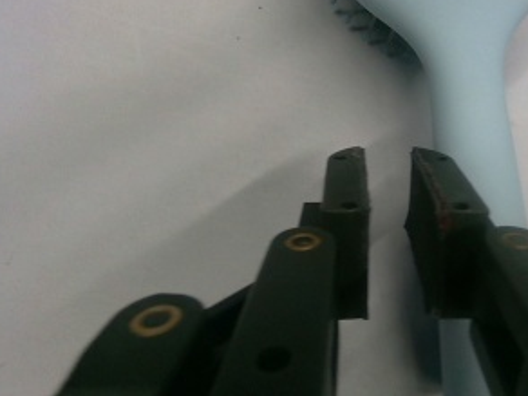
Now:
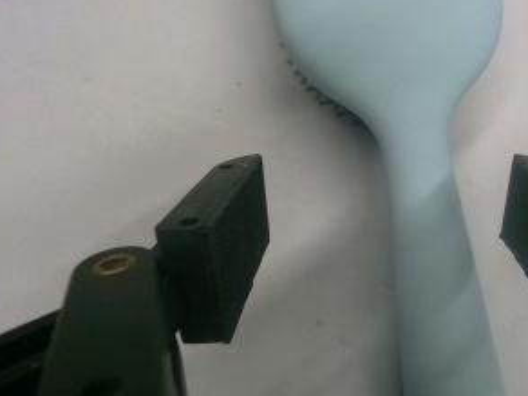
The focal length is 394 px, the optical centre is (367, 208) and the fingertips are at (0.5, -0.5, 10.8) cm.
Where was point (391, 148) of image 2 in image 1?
[442, 84]
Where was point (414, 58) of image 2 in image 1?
out of view
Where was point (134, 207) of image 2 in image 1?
[151, 147]
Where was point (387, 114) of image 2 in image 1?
[441, 42]
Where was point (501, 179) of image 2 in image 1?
out of view
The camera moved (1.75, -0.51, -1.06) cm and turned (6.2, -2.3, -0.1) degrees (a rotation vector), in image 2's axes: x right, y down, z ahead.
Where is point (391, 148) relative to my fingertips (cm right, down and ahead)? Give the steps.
Same point in image 1: (442, 84)
Lens distortion: small
With the camera's turn undone = (442, 84) rotated by (-6.2, 2.3, 0.1) degrees = (456, 129)
Parallax in x = 456 - 391 = 65 px
Pixels from centre = 456 - 367 = 89 px
Depth = (focal length × move right - pixels from centre × move ahead) / parallax = (394 × 1.75 - 89 × (-1.06)) / 65 = (689.5 - (-94.34)) / 65 = 783.84 / 65 = 12.1 cm
Right of the camera = (x - centre x) × depth / focal length = (391 - 367) × 12.1 / 394 = 0.7 cm
Down from the camera = (y - centre y) × depth / focal length = (148 - 208) × 12.1 / 394 = -1.8 cm
From the fingertips = (right, down, depth) - fingertips = (0.7, -1.8, 12.1) - (0.5, -0.5, 10.8) = (0.2, -1.3, 1.3) cm
Would the fingertips close on that exact spot? no
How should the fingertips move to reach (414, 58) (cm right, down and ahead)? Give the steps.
Same point in image 1: out of view, so can't triangulate
Depth ≈ 10.7 cm
Right of the camera = (x - centre x) × depth / focal length = (414 - 367) × 10.7 / 394 = 1.3 cm
Down from the camera = (y - centre y) × depth / focal length = (58 - 208) × 10.7 / 394 = -4.1 cm
From the fingertips = (right, down, depth) - fingertips = (1.3, -4.1, 10.7) - (0.5, -0.5, 10.8) = (0.8, -3.6, -0.1) cm
Would the fingertips close on that exact spot? no
